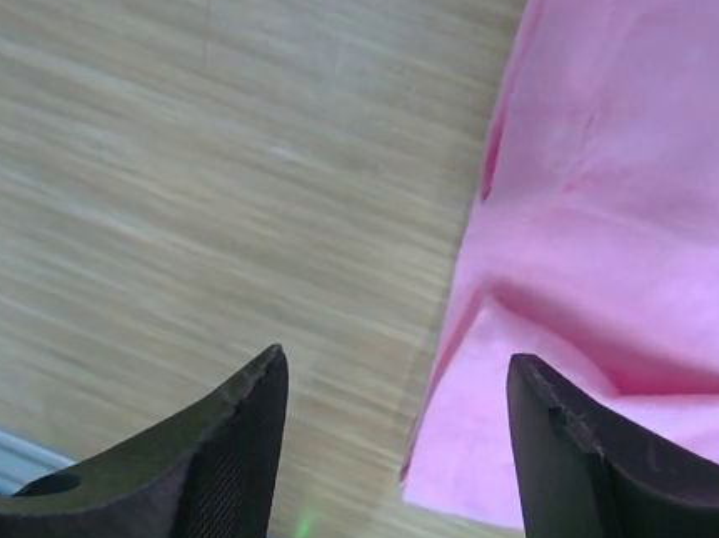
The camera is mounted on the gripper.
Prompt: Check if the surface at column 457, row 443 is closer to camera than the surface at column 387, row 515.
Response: yes

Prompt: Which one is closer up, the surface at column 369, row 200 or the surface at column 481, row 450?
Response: the surface at column 369, row 200

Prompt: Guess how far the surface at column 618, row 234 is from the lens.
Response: 17.2 cm

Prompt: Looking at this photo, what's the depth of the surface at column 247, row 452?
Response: 11.2 cm

